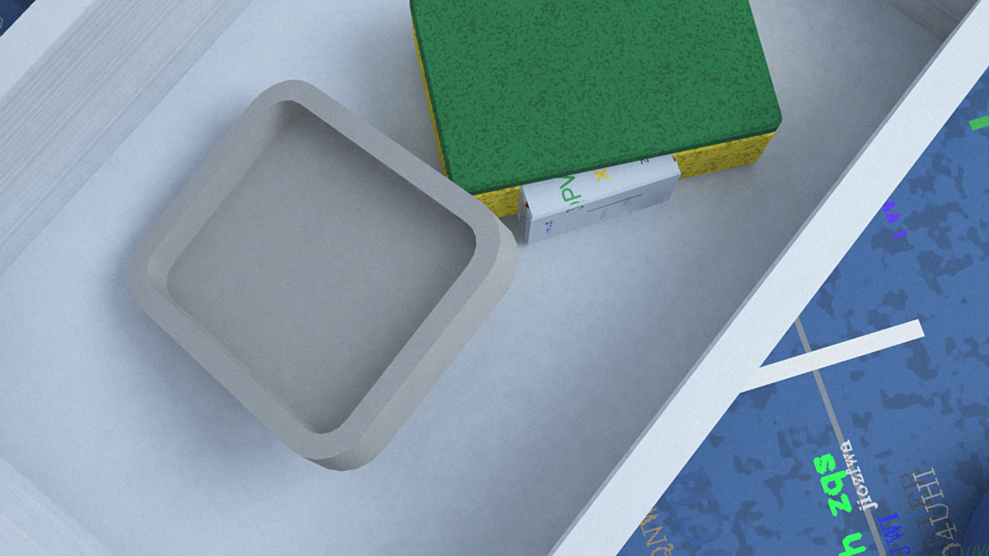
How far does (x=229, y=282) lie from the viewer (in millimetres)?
383

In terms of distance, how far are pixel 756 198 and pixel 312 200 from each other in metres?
0.134

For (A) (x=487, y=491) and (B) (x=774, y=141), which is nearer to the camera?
(A) (x=487, y=491)

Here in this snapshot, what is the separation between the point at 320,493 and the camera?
384 mm

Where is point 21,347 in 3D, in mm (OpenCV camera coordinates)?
(-139, 21, 394)

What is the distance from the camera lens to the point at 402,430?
1.276ft

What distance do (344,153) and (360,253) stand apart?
0.109ft

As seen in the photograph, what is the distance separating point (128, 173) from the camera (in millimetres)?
407

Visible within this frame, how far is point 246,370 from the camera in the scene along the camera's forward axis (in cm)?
36.4

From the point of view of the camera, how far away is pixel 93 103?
377mm

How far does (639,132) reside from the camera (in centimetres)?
37.4

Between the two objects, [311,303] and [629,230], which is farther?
[629,230]

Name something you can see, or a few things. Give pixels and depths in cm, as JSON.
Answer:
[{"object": "tray", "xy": [322, 273], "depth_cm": 37.1}]

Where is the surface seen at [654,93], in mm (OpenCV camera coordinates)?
(45, -52, 377)

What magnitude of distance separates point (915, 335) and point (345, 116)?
180mm

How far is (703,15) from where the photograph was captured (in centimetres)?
38.3

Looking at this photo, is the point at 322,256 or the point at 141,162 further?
the point at 141,162

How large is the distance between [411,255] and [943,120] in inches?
5.56
